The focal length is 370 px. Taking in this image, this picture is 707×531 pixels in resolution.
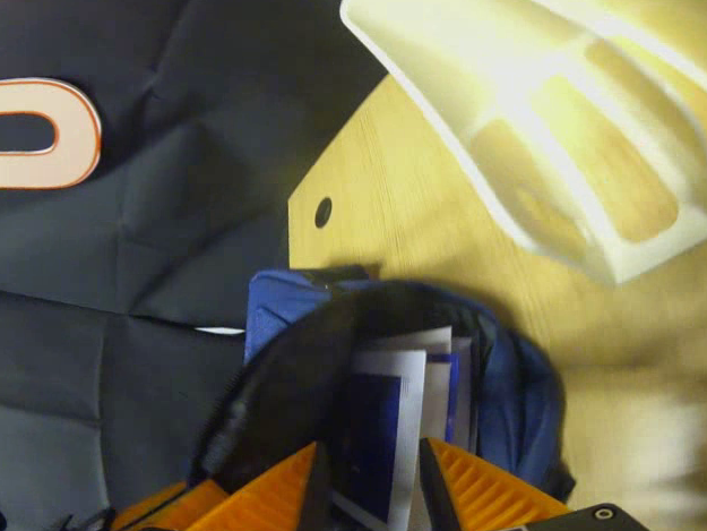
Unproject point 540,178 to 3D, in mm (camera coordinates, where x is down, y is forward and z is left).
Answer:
(-76, 239, -138)

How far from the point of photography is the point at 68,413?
0.570 m

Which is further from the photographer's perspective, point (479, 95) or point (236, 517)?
point (479, 95)

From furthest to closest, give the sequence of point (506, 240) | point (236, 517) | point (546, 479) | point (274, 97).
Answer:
point (274, 97) → point (506, 240) → point (546, 479) → point (236, 517)

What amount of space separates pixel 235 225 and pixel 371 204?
1.144 ft

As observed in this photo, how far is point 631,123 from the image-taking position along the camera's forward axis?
0.179 meters

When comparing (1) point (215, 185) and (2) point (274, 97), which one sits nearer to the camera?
(2) point (274, 97)

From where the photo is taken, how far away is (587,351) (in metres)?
0.195

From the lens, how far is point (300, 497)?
93mm

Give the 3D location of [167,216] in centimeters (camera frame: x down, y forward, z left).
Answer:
(-10.8, 60.7, 34.2)

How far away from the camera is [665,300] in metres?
0.155

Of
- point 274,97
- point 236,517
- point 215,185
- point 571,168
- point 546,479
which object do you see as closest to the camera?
point 236,517

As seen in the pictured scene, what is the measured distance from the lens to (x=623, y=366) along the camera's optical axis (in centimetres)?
17.0

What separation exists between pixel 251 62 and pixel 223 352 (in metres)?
0.641

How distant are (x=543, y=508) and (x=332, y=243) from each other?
1.600ft

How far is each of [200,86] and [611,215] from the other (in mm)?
475

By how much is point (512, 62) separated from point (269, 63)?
0.303 m

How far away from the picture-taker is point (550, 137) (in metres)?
0.240

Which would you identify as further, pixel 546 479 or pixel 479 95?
pixel 479 95

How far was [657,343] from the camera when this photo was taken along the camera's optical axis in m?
0.154

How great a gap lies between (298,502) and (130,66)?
1.612ft

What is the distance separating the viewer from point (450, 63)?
0.765ft

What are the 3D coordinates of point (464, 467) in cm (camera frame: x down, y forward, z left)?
(8.1, 10.7, -4.0)
